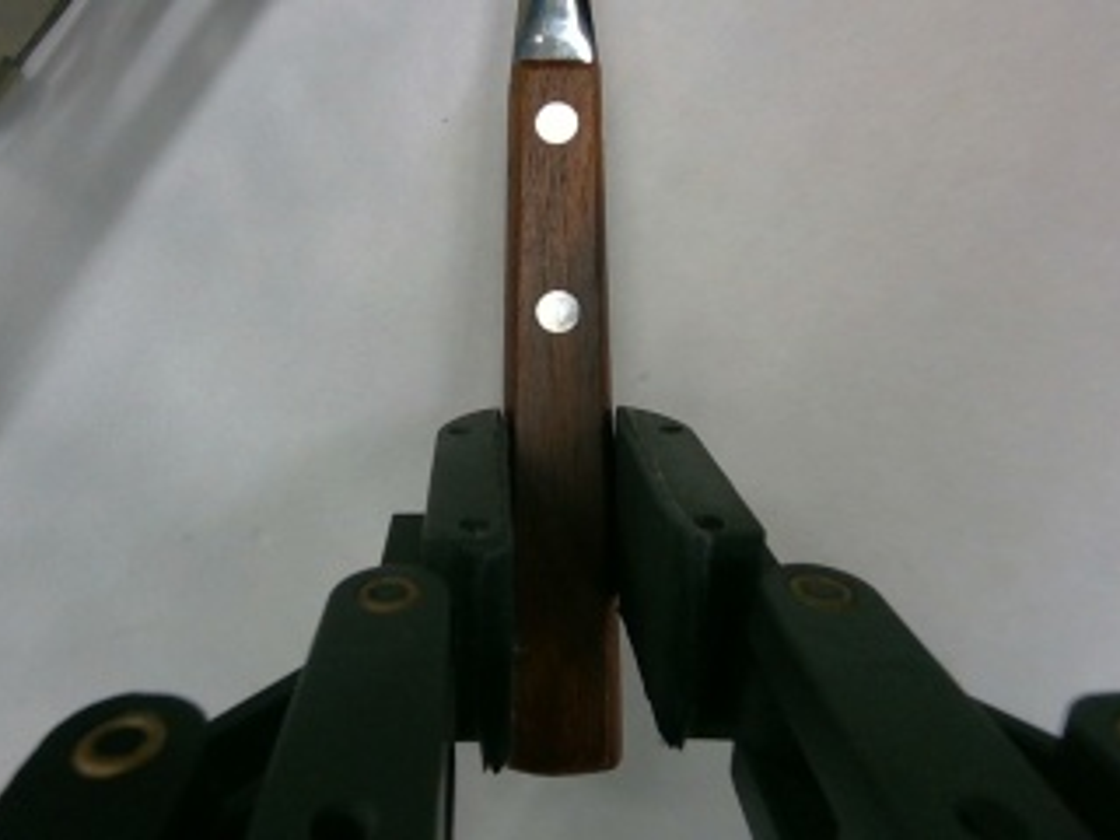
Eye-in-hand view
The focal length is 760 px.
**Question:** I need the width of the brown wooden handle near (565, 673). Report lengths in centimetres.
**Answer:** 1.2

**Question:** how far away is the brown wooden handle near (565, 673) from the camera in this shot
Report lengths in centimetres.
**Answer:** 8.6

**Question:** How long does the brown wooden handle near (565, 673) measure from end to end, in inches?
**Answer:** 3.3

